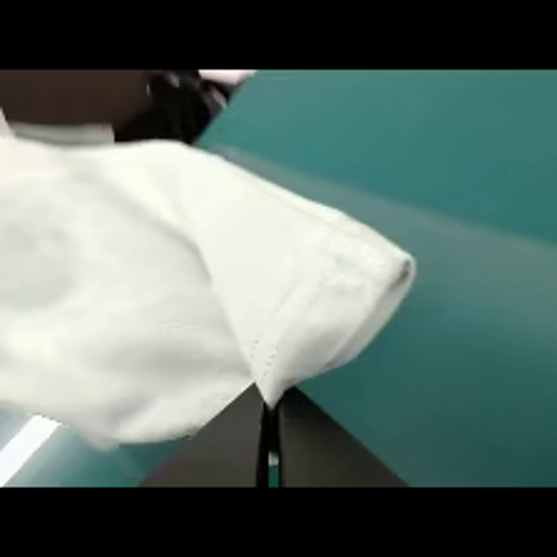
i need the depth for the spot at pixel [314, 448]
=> Along the camera's viewing axis, the spot at pixel [314, 448] is 118 mm out.
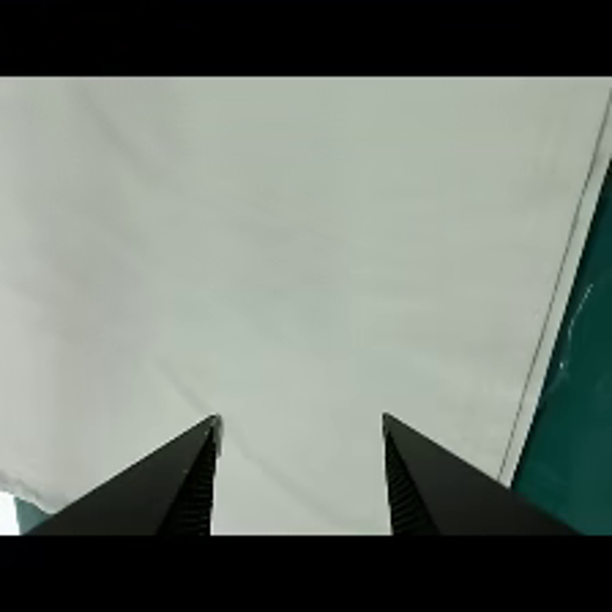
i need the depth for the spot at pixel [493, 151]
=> Along the camera's viewing axis, the spot at pixel [493, 151] is 287 mm out.
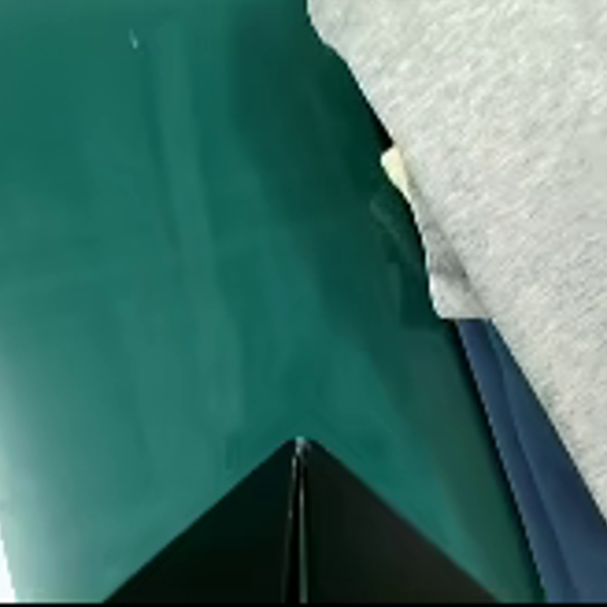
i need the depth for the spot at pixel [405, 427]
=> Along the camera's viewing axis, the spot at pixel [405, 427] is 397 mm out.
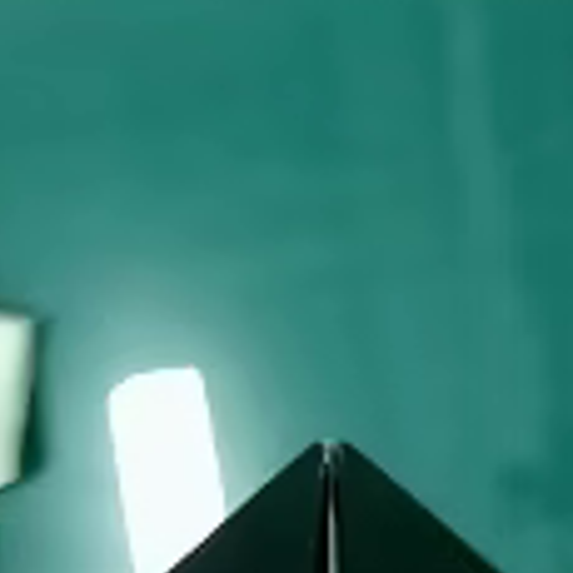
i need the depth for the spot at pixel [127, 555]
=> Along the camera's viewing axis, the spot at pixel [127, 555] is 448 mm out.
